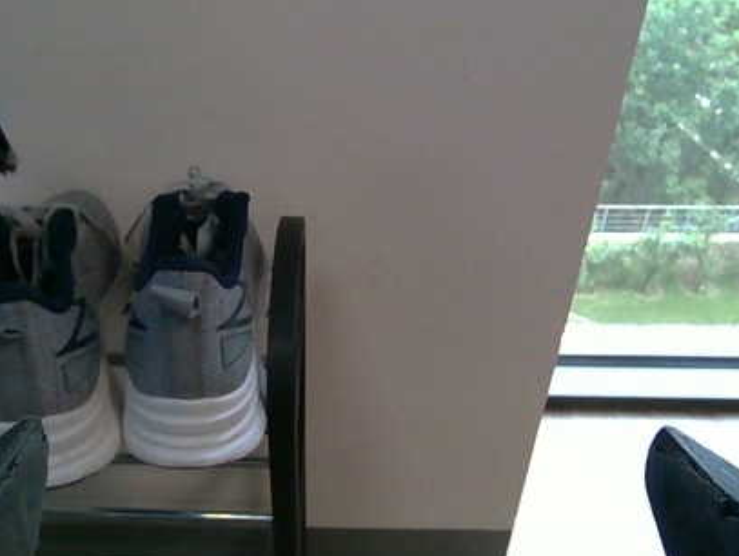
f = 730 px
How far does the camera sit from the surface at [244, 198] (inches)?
About 16.9 inches

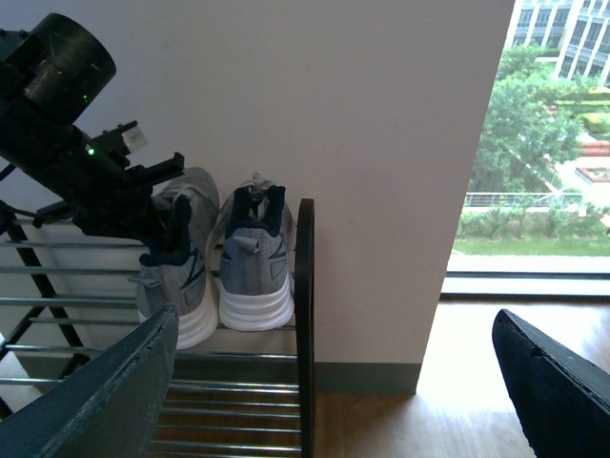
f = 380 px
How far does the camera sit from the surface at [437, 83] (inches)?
About 19.8 inches

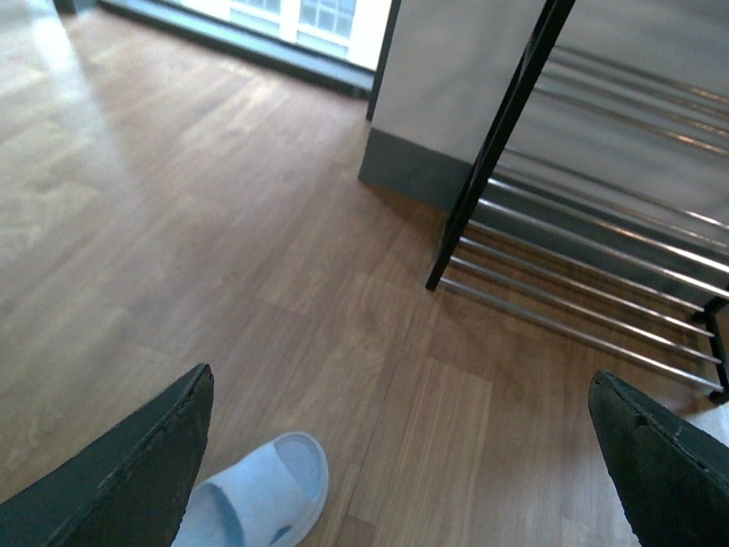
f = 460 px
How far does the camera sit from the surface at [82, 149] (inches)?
About 34.0 inches

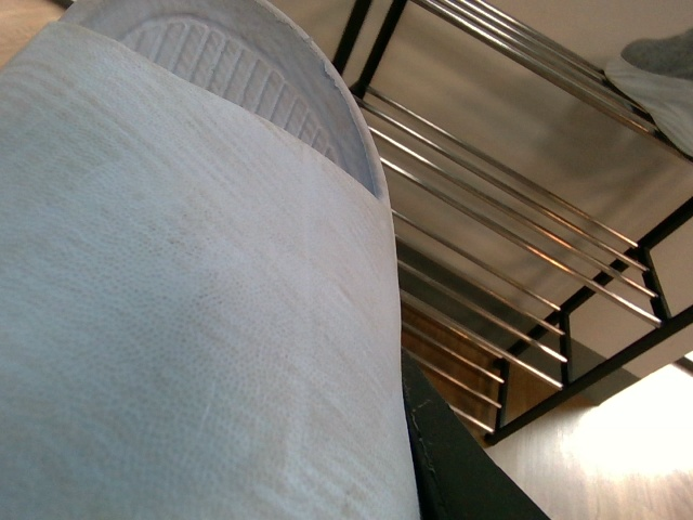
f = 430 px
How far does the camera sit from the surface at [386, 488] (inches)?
About 2.4 inches

